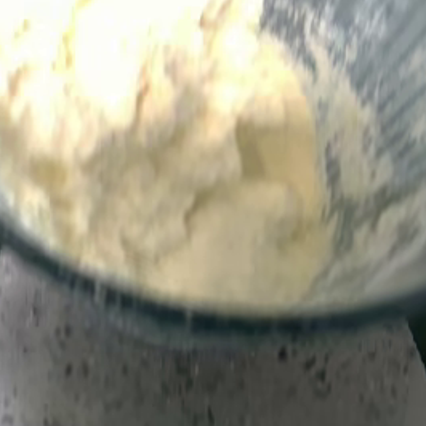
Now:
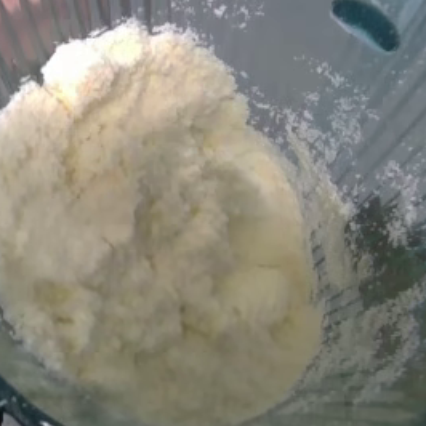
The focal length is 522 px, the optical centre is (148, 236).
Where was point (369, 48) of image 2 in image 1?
out of view
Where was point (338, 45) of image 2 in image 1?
out of view
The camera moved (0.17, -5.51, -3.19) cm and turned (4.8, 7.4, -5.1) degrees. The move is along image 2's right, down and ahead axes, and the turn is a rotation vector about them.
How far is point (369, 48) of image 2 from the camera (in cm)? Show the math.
In image 1: out of view, so can't triangulate
Depth ≈ 10.4 cm
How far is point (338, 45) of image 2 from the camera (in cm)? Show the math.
In image 1: out of view, so can't triangulate
Depth ≈ 10.8 cm
